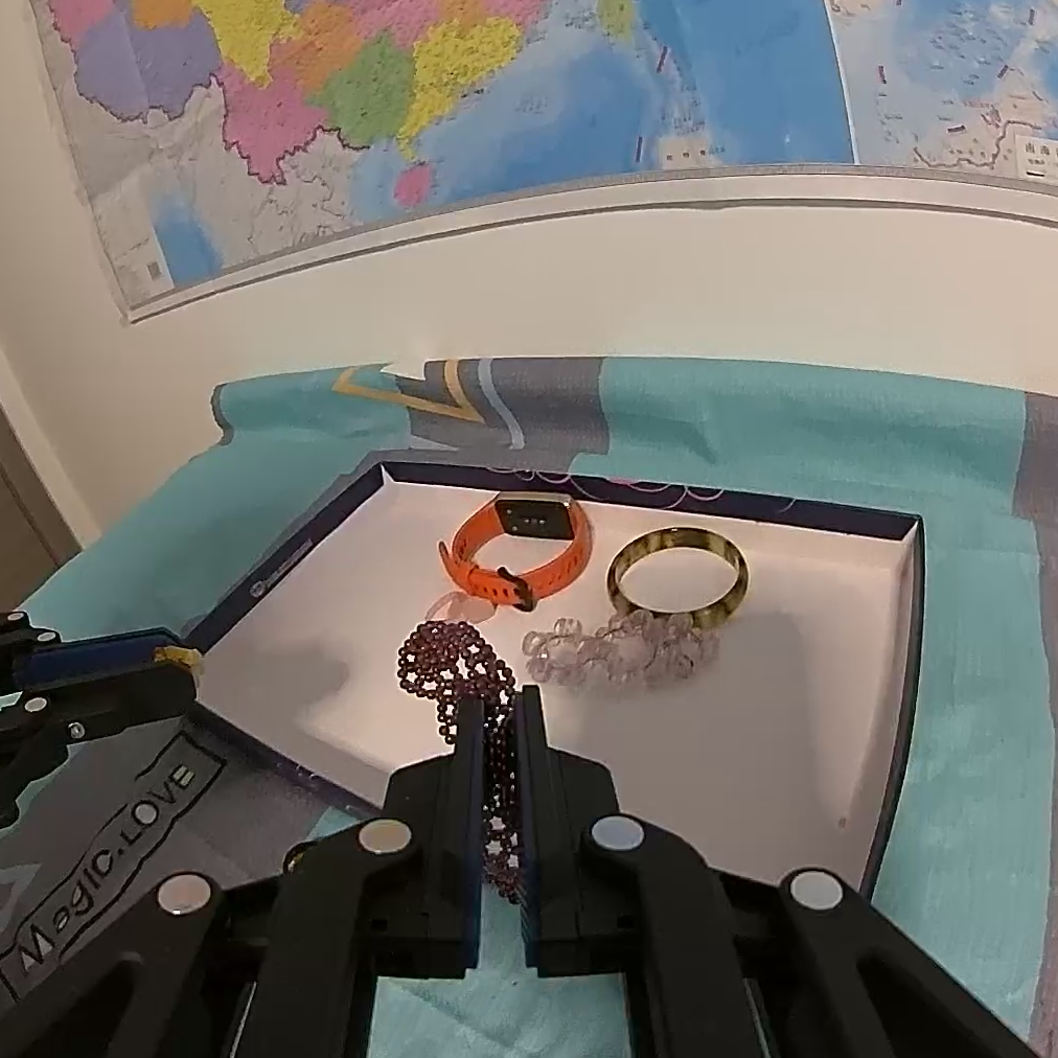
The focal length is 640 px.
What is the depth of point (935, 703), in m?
0.188
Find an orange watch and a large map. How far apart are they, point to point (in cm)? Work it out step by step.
Orange watch: pixel (515, 512), depth ≈ 32.3 cm
Large map: pixel (300, 40), depth ≈ 33.3 cm
Gap in the image plane ≈ 37.6 cm
Depth gap = 33.3 - 32.3 = 1.0 cm
Total distance = sqrt(gap in the image plane^2 + depth gap^2) = sqrt(37.6^2 + 1.0^2) = 37.6 cm
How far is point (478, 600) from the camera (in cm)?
29.1
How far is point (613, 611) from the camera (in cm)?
27.3
